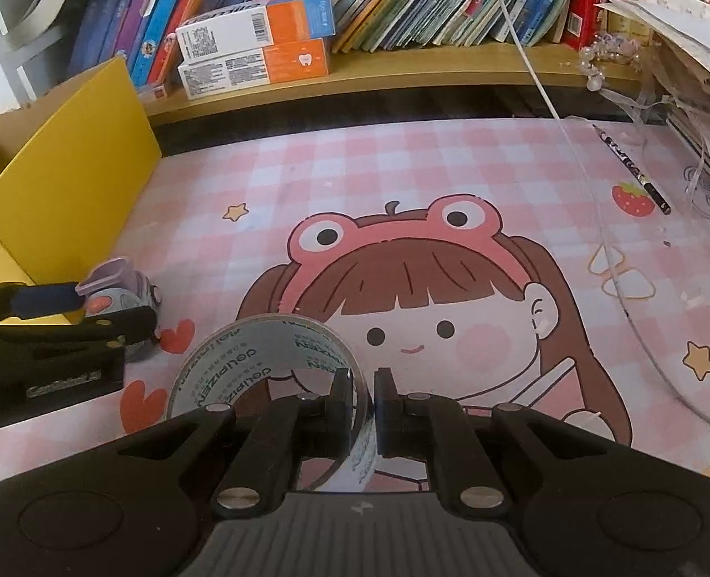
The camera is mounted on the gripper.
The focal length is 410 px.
Q: Am I right that the pencil at (634,170) is closer to the camera than the spot at pixel (282,415), or not?
A: no
Q: How far into the scene is the spot at pixel (382,169), counting from the camera in cm?
A: approximately 30.9 centimeters
Q: How far is the spot at pixel (680,169) from where the picture was taken in cm?
A: approximately 27.7 centimeters
Q: Could you work out the distance between the car at (117,298) and the box at (68,177) in cm?
A: approximately 11.5 centimeters
